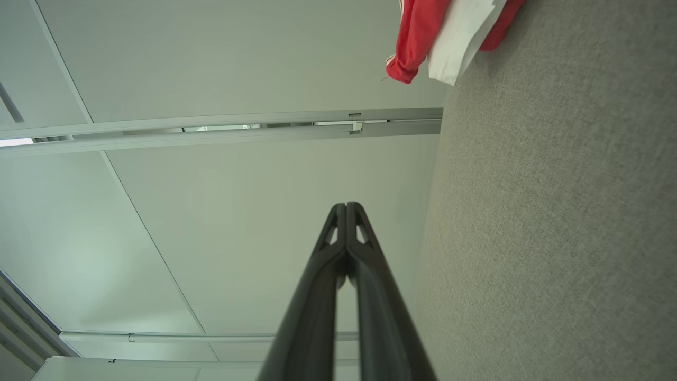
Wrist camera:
- real distance the spot at (200, 48) to the spot at (191, 133): 13 centimetres
- real distance the spot at (504, 221) to the spot at (516, 161): 5 centimetres
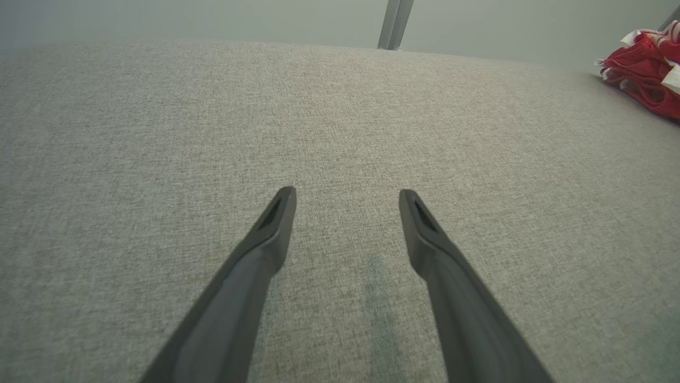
- real distance the spot at (431, 72) to the spot at (351, 28): 37 centimetres
- real distance the spot at (371, 93) to the spot at (258, 85): 9 centimetres
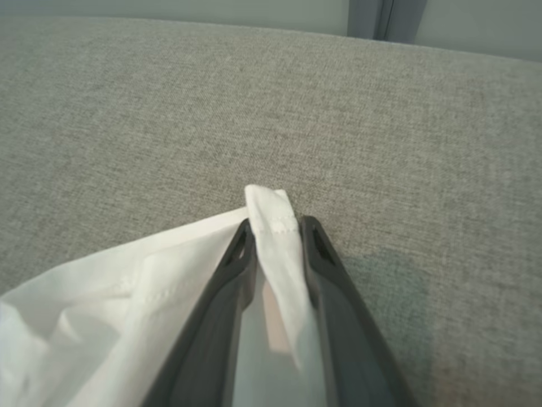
- real distance the spot at (366, 233) to the spot at (160, 120): 11 centimetres
- real distance the spot at (48, 136) to the spot at (202, 160): 9 centimetres
